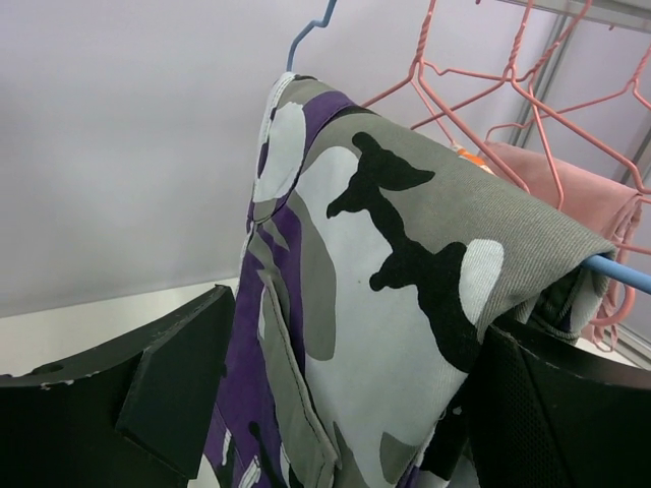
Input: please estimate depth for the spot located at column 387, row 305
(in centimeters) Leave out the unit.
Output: 13.1
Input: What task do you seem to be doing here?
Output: I seem to be handling a garment on a hanger, either hanging it up or taking it down.
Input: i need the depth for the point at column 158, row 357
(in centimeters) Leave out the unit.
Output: 8.9
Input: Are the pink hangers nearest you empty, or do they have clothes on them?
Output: Empty
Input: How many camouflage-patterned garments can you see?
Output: Just one
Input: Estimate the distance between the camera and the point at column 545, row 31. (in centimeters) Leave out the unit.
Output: 78.9
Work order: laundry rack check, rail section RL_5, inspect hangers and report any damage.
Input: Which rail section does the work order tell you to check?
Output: The work order says to check rail section RL_5.
